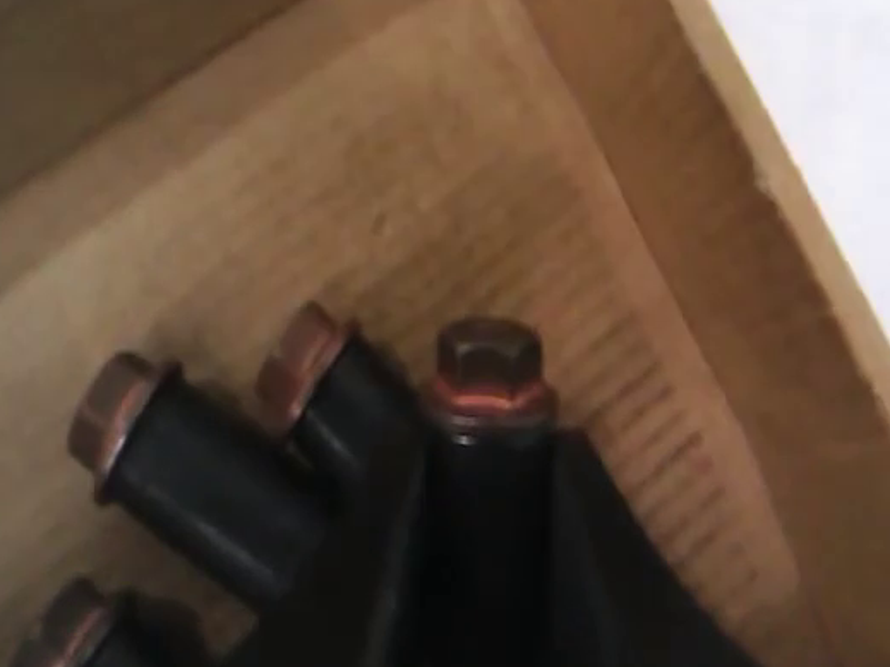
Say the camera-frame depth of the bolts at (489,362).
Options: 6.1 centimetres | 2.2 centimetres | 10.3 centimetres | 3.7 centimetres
10.3 centimetres
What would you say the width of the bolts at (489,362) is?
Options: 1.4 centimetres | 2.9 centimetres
1.4 centimetres
